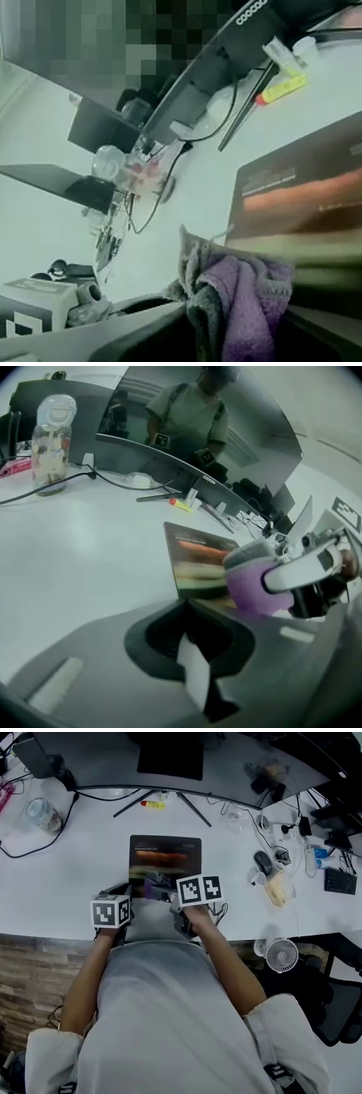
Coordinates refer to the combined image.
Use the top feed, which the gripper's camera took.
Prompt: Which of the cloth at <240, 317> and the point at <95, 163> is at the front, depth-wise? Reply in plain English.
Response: Looks like the cloth at <240, 317>.

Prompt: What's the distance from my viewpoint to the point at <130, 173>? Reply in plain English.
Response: I'd say 42.7 centimetres.

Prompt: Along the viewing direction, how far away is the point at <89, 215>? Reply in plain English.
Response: About 169.5 centimetres from the camera.

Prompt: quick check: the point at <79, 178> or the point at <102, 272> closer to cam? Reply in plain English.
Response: The point at <79, 178> is closer to the camera.

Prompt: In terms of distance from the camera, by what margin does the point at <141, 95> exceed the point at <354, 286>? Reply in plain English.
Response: 28.1 centimetres farther.

